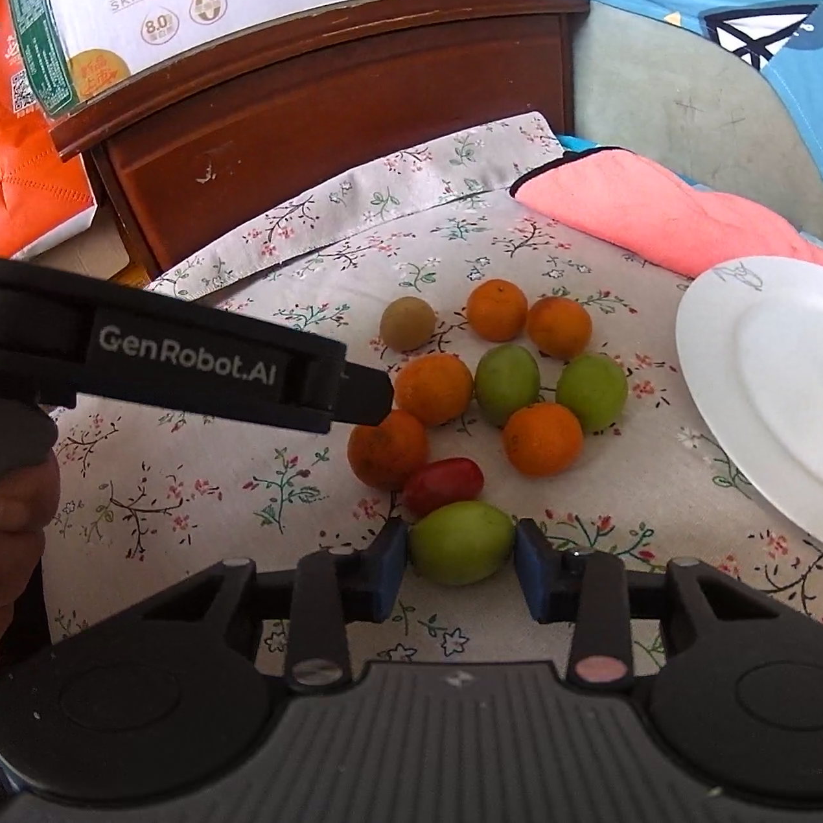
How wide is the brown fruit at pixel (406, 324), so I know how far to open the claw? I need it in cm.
approximately 3 centimetres
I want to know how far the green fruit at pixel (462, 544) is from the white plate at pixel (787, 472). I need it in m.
approximately 0.14 metres
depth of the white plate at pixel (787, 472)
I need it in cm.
approximately 16 centimetres
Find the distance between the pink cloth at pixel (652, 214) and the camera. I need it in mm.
approximately 279 millimetres
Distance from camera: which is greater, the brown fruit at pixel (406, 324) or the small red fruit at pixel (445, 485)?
the brown fruit
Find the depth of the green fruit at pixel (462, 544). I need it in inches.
approximately 5 inches
